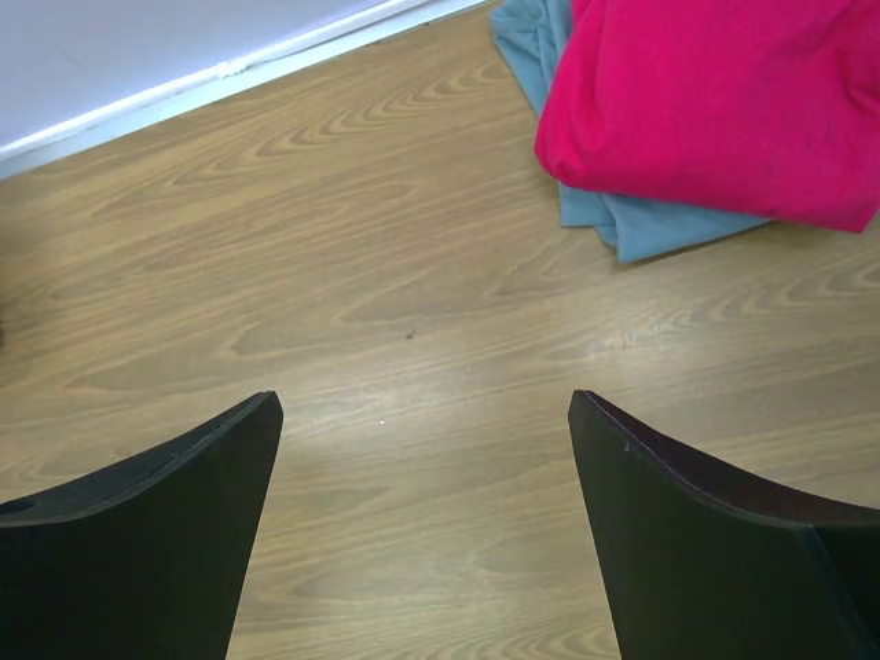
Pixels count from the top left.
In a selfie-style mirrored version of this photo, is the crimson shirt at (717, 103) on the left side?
Yes.
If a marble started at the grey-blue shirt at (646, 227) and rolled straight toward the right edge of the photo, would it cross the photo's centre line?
No.
